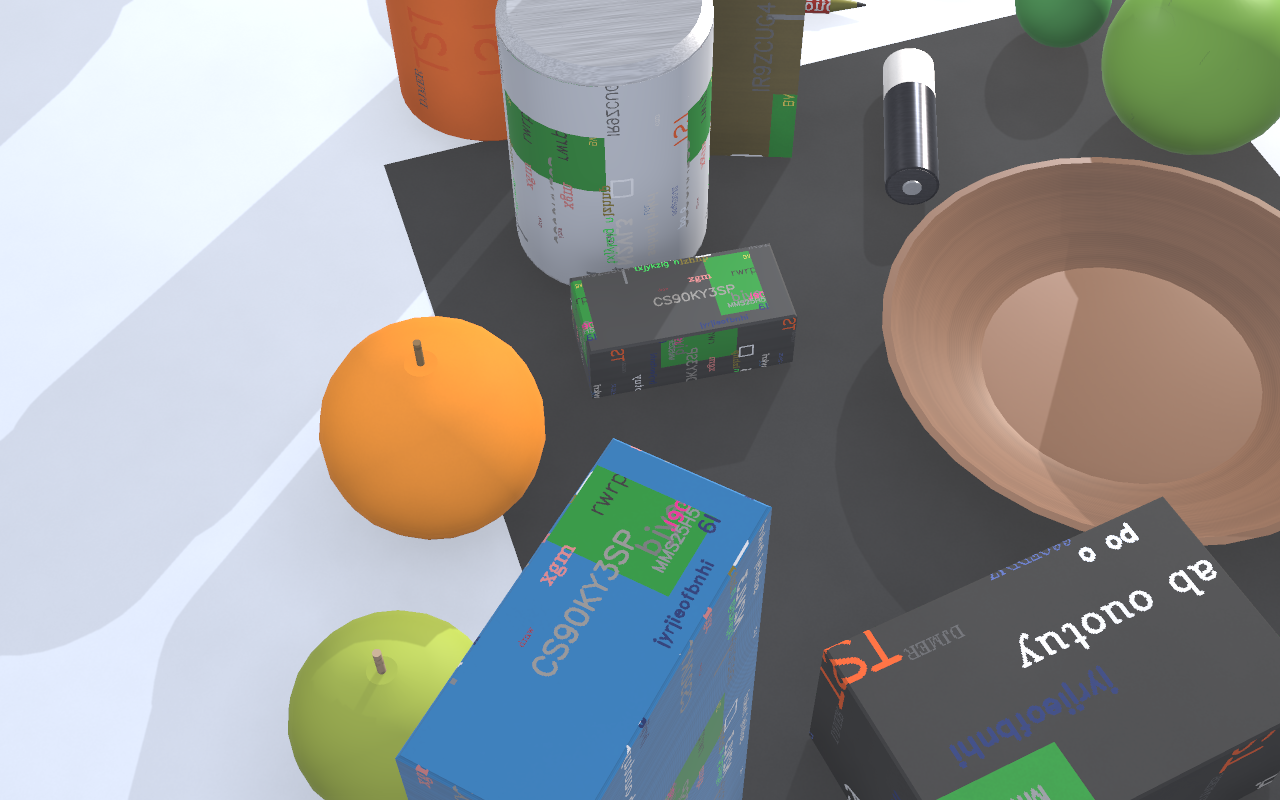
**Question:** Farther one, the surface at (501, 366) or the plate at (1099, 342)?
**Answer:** plate at (1099, 342)

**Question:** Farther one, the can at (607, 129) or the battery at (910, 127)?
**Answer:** battery

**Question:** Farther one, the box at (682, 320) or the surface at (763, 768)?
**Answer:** box at (682, 320)

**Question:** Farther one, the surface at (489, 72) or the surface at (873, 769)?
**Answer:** surface at (489, 72)

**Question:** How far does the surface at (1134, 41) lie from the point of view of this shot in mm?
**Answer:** 600

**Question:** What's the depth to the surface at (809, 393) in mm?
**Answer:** 564

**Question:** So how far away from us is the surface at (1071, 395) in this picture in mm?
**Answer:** 557

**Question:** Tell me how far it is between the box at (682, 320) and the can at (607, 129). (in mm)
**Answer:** 73

